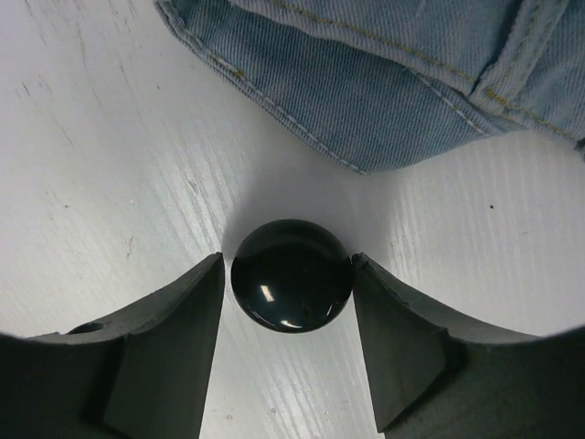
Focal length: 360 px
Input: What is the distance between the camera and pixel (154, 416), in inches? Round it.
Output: Its depth is about 3 in.
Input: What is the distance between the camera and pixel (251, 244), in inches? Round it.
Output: Its depth is about 5 in.
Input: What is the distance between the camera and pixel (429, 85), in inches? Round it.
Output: Its depth is about 4 in.
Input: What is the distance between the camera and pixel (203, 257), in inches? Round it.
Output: Its depth is about 6 in.
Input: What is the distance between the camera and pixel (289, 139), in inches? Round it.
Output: Its depth is about 5 in.
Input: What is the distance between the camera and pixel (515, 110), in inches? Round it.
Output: Its depth is about 4 in.
